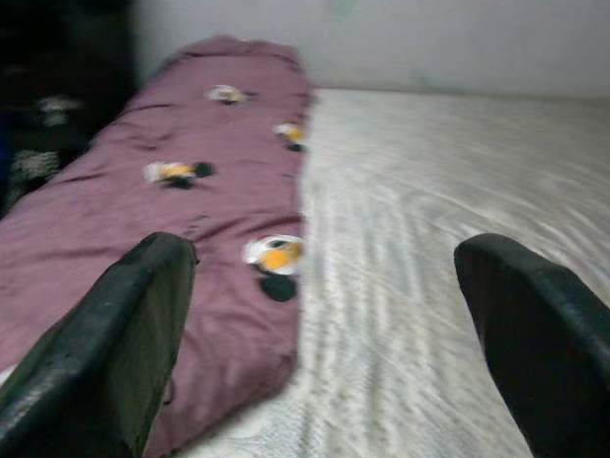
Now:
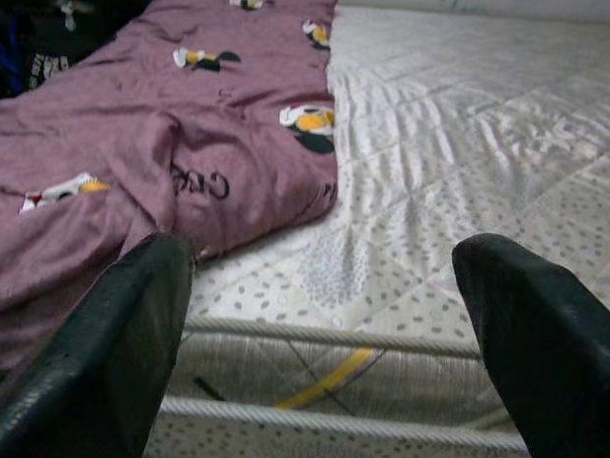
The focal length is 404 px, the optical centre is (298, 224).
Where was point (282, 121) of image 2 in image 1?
[247, 259]
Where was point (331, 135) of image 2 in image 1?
[295, 273]
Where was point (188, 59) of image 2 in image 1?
[161, 174]
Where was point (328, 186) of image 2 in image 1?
[284, 356]
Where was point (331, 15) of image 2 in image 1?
[306, 106]
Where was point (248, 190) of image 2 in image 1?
[195, 386]
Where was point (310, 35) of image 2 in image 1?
[285, 134]
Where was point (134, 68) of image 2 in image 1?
[107, 188]
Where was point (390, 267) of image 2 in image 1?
[346, 456]
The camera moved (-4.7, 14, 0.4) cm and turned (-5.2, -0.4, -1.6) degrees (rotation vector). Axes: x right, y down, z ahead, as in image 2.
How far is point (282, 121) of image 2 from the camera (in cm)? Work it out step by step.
Match in image 1: (247, 259)
Lens distortion: small
With the camera's turn undone = (247, 259) rotated by (5.2, 0.4, 1.6) degrees = (250, 221)
Disparity in y = 221 - 121 = 100 px
Pixels from centre = 221 - 224 = -3 px
Depth = (focal length * move down - pixels from centre * move ahead) / disparity = (404 * 14 - (-3) * 0.4) / 100 = (5656 - (-1.2)) / 100 = 5657.2 / 100 = 56.6 cm
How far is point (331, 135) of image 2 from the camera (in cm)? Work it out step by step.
Match in image 1: (295, 273)
Lens distortion: small
With the camera's turn undone = (295, 273) rotated by (5.2, 0.4, 1.6) degrees = (297, 236)
Disparity in y = 236 - 135 = 101 px
Pixels from centre = 236 - 224 = 12 px
Depth = (focal length * move down - pixels from centre * move ahead) / disparity = (404 * 14 - 12 * 0.4) / 101 = (5656 - 4.8) / 101 = 5651.2 / 101 = 56.0 cm
